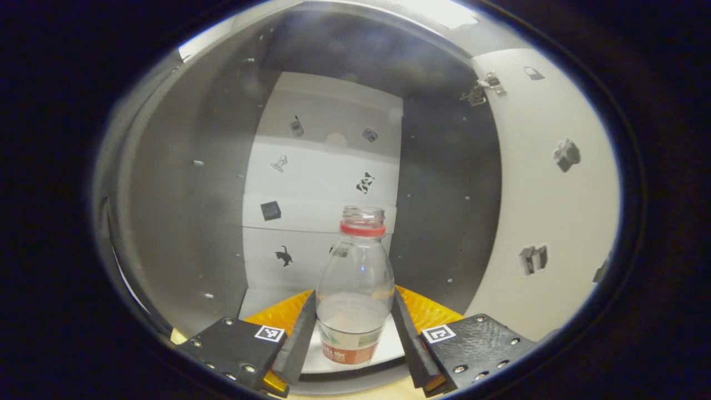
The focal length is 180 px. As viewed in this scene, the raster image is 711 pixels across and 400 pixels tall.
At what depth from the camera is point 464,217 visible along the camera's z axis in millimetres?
251

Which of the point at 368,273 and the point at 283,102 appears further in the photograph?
the point at 283,102

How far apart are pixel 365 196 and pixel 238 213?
0.285 meters

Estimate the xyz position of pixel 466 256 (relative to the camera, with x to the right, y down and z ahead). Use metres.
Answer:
(0.179, 0.098, 0.232)

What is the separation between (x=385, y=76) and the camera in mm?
324

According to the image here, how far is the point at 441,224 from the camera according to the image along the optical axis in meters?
0.301

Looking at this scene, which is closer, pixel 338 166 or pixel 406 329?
pixel 406 329

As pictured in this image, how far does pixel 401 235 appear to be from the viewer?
415 mm

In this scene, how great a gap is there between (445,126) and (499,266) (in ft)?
0.994

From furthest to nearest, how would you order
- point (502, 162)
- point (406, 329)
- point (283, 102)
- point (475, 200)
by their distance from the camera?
1. point (283, 102)
2. point (475, 200)
3. point (502, 162)
4. point (406, 329)

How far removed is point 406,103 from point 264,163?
0.425m

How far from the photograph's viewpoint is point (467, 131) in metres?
0.241

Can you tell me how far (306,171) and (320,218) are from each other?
121 mm

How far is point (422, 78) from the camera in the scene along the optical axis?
289mm

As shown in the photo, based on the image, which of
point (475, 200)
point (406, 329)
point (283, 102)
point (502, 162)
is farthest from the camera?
point (283, 102)

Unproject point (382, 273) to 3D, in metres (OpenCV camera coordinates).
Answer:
(0.018, 0.053, 0.107)

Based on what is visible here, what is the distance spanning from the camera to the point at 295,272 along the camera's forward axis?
0.367m

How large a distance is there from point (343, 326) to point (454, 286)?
23.8 centimetres

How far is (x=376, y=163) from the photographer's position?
0.427 m

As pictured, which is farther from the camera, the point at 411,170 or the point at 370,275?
the point at 411,170

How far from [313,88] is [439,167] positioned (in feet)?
1.257

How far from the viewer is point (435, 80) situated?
27.8 cm

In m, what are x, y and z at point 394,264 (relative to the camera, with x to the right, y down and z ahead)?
(0.100, 0.179, 0.423)
